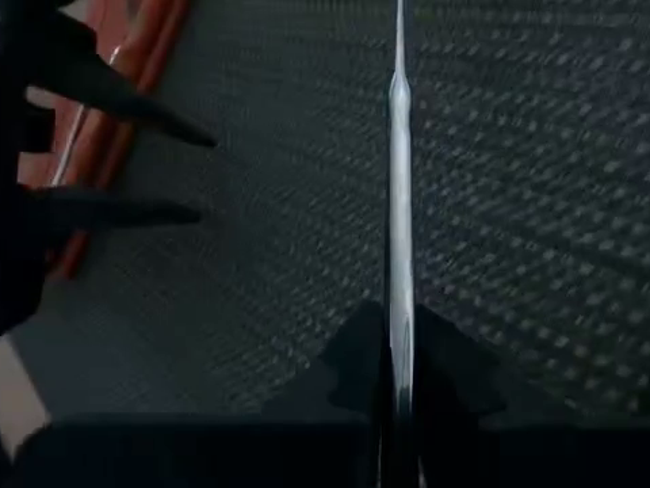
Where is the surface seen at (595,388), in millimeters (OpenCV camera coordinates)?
(77, 41, 119)

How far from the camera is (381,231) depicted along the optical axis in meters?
0.177

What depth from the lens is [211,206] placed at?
27.0cm

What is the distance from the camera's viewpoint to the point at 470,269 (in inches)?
6.01

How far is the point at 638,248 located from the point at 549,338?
0.036 metres

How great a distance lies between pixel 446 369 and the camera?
0.070m

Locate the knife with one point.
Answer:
(397, 204)

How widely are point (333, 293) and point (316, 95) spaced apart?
4.07 inches

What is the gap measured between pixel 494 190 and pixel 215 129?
193mm

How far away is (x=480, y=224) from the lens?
0.505 ft

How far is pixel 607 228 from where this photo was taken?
4.97 inches

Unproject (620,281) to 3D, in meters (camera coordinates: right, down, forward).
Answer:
(0.085, 0.011, 0.121)

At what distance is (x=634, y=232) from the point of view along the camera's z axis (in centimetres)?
12.1

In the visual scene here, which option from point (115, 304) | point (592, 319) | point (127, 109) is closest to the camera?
point (592, 319)

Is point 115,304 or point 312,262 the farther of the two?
point 115,304

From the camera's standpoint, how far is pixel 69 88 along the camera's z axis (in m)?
0.179

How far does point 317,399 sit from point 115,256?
12.83 inches

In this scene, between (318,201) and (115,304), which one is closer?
(318,201)
